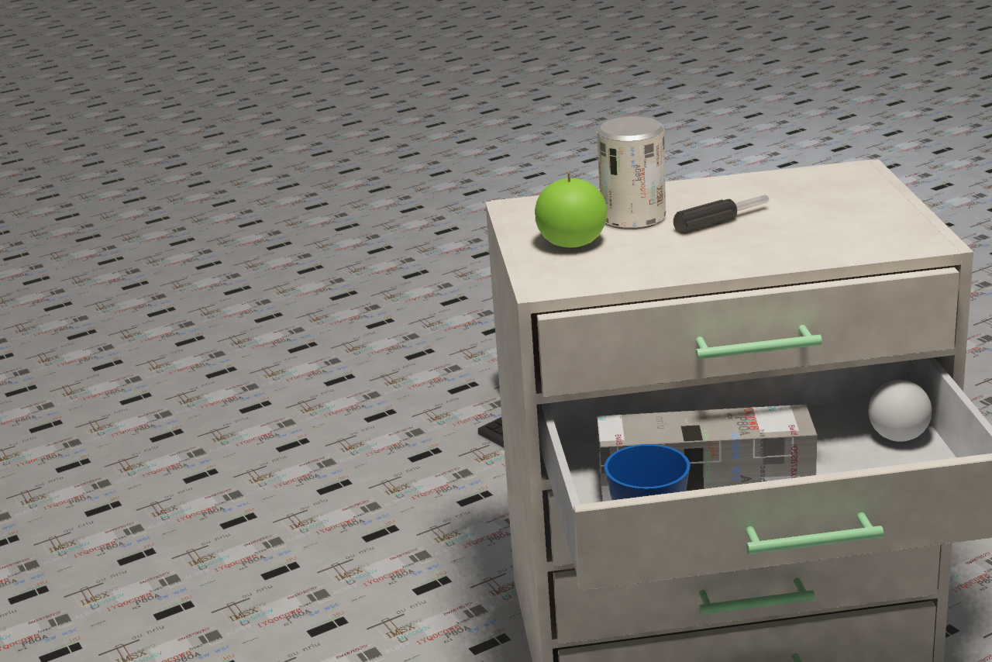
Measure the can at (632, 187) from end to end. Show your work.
Actual span ~ 12.5 cm
Edge pixels: (629, 116), (634, 228)
Apparent span = sqrt((634 - 629)**2 + (228 - 116)**2) = 112 px
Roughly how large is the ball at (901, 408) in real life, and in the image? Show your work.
Actual span ~ 6.5 cm
Edge pixels: (878, 432), (921, 388)
Apparent span = sqrt((921 - 878)**2 + (432 - 388)**2) = 62 px
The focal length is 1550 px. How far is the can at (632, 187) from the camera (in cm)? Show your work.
Depth = focal length * actual span / apparent span = 1550 * 12.5 / 112 = 173.0 cm
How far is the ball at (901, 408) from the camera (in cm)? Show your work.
Depth = focal length * actual span / apparent span = 1550 * 6.5 / 62 = 162.5 cm
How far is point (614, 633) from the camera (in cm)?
176.0
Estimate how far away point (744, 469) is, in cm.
159.9
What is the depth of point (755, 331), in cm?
161.3
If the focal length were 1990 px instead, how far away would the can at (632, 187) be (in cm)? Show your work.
Depth = focal length * actual span / apparent span = 1990 * 12.5 / 112 = 222.1 cm
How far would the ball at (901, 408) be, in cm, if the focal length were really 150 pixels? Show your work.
Depth = focal length * actual span / apparent span = 150 * 6.5 / 62 = 15.7 cm
